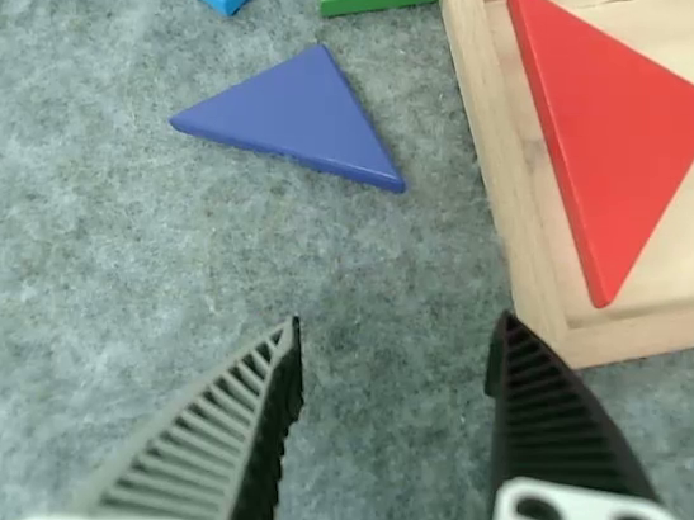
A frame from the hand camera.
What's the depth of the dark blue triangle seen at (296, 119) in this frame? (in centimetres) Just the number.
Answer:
12.8
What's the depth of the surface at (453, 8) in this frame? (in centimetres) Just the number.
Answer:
13.2
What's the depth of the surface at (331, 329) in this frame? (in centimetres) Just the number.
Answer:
12.0
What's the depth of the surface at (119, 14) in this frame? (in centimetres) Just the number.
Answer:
13.7
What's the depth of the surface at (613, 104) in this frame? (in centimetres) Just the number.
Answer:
13.0
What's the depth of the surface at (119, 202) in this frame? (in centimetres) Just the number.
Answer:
12.8
